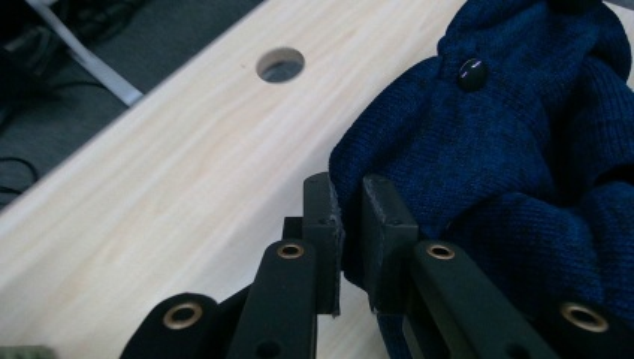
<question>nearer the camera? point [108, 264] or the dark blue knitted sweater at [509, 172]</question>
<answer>Closer: the dark blue knitted sweater at [509, 172]</answer>
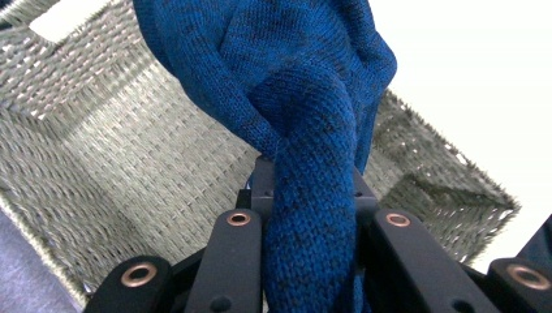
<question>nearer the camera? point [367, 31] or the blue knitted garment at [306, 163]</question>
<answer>Closer: the blue knitted garment at [306, 163]</answer>
